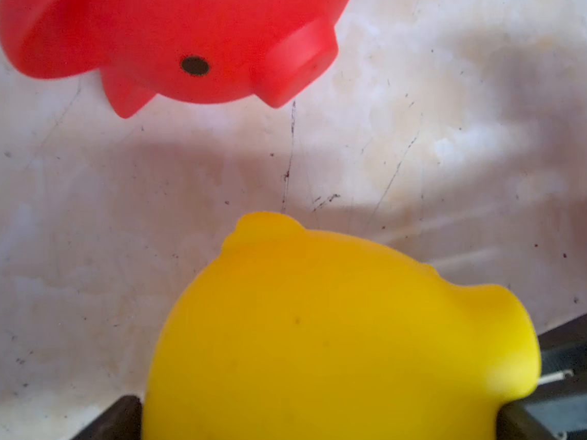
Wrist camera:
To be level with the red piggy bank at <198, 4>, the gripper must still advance 3.1 centimeters.
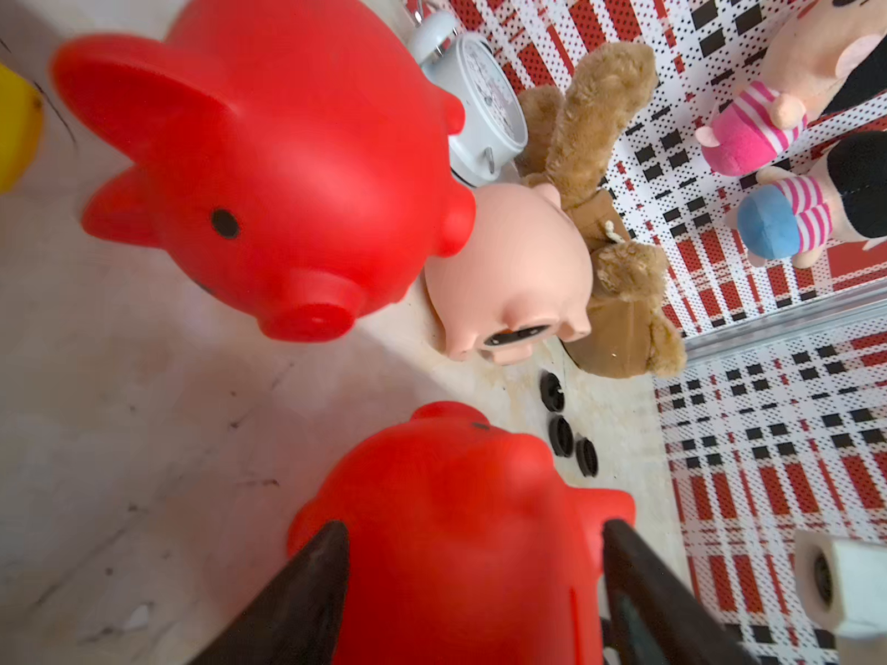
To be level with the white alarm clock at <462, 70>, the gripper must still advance 29.8 centimeters.
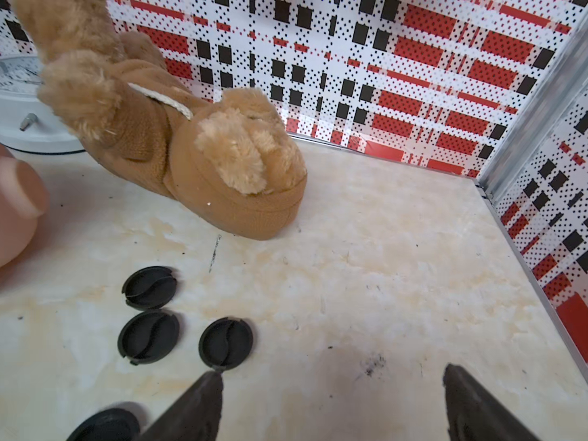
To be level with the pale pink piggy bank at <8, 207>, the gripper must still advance 10.0 centimeters.
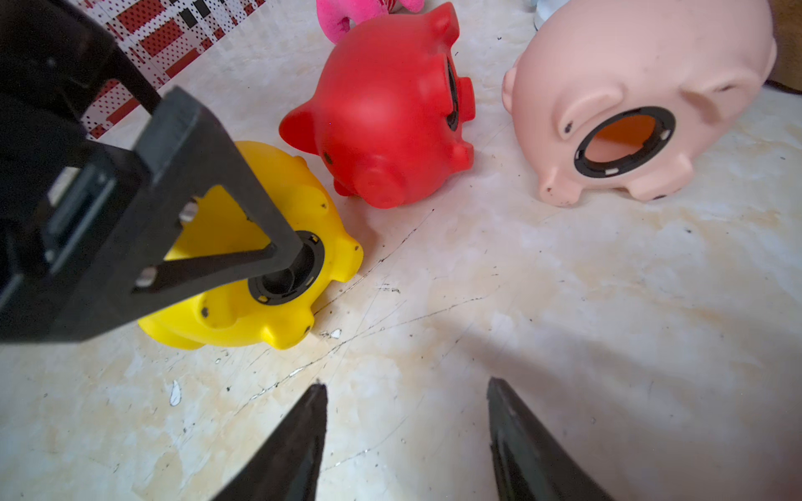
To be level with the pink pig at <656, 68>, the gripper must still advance 8.3 centimeters.
